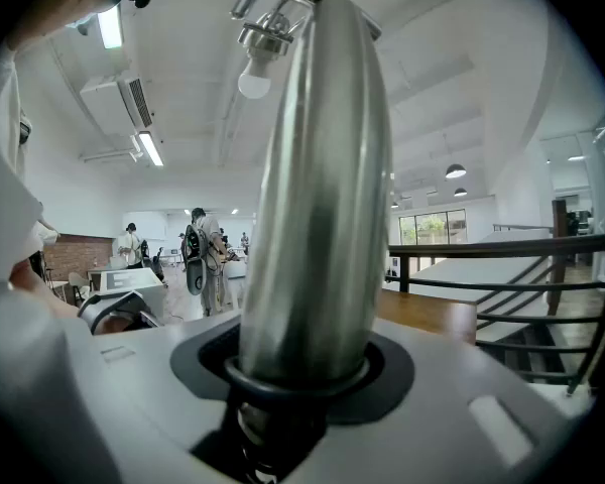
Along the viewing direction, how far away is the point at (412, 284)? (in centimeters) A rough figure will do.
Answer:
Estimated at 90 centimeters.
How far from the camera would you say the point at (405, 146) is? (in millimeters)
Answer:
Approximately 3298 millimeters.
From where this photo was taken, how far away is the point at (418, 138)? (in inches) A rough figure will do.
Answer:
Maybe 113 inches.
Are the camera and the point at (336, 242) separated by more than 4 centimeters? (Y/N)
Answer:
Y
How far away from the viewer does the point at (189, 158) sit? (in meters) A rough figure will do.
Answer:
Roughly 3.04 meters.
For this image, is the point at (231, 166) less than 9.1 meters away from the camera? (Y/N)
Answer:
Y
